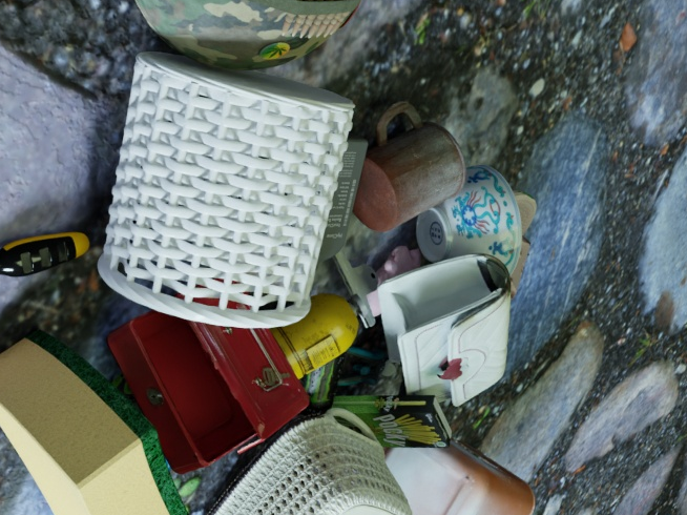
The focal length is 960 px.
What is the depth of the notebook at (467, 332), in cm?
130.4
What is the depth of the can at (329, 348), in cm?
110.7
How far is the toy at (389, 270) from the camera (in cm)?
114.2
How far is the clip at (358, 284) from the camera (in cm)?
109.1
